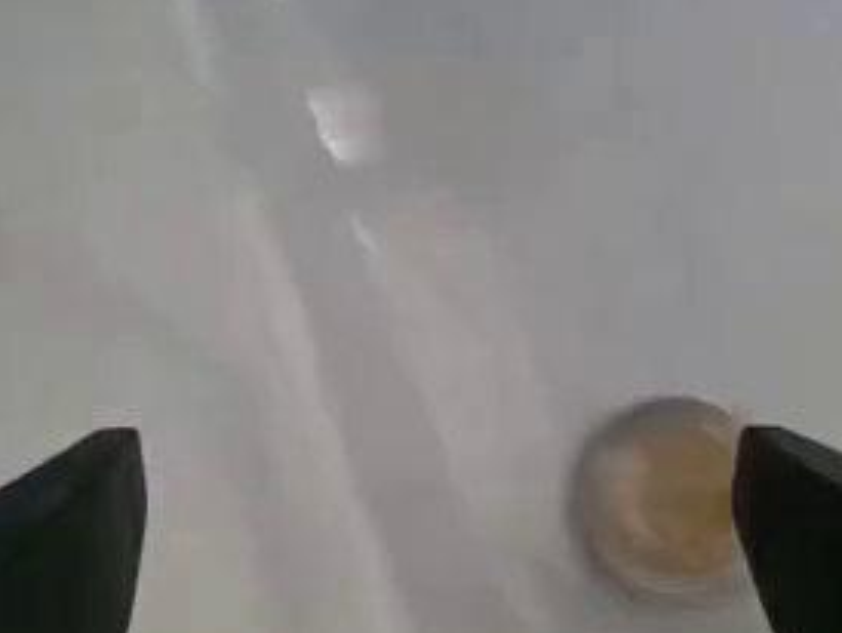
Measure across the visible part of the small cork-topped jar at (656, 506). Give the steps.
Real size ≈ 4.6 cm
Edges: (654, 401), (658, 594)
Size in the image = sqrt((658 - 654)^2 + (594 - 401)^2) = 193 px
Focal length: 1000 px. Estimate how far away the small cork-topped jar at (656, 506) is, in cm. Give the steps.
Depth = focal length * real size / size in the image = 1000 * 4.6 / 193 = 23.8 cm
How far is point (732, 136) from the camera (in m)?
0.261
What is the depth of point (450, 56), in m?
0.288
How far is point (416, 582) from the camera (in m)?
0.247
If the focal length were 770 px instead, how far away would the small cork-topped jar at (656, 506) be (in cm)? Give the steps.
Depth = focal length * real size / size in the image = 770 * 4.6 / 193 = 18.4 cm
